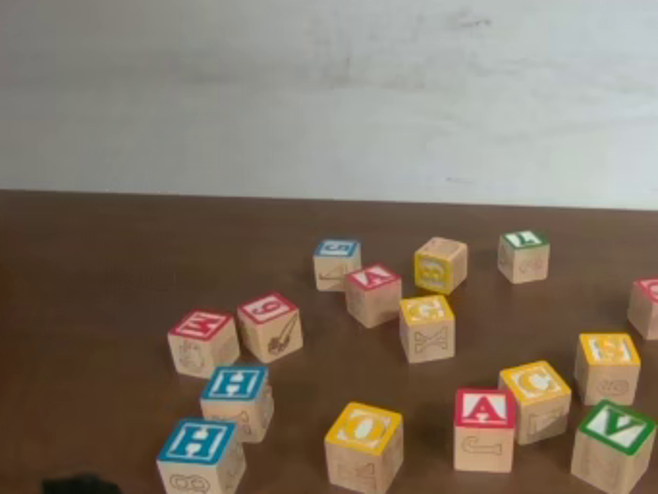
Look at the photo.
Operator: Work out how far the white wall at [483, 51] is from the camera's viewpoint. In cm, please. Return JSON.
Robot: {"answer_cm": 54.9}
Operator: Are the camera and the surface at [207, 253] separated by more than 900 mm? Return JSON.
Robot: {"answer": false}
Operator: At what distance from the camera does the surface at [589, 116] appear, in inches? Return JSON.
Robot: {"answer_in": 21.6}
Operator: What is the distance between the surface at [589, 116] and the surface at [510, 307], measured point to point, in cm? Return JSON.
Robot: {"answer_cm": 22.2}
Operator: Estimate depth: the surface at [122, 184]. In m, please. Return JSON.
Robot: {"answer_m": 0.711}
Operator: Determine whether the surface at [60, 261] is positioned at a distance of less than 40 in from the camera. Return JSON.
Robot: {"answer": true}
